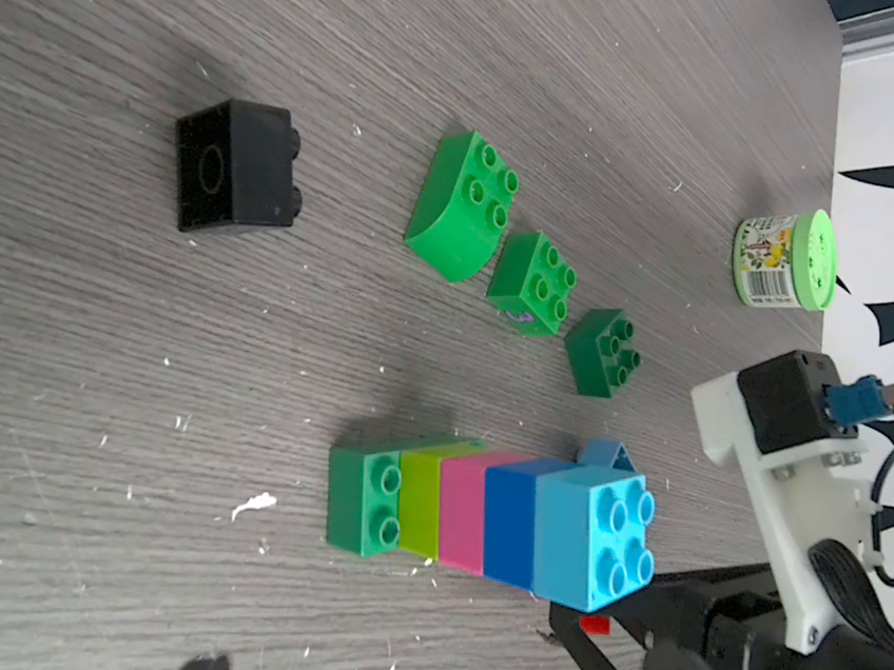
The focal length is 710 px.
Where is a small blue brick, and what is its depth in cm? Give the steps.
Position in the image: (511, 483)
Edge pixels: (493, 578), (532, 461)
Span in the image = sqrt((532 - 493)^2 + (578 - 461)^2) = 123 px
Physical span ≈ 3.6 cm
Depth = focal length * physical span / span in the image = 710 * 3.6 / 123 = 20.8 cm
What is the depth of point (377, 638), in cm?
26.4
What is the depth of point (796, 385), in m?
0.25
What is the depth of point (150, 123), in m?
0.20
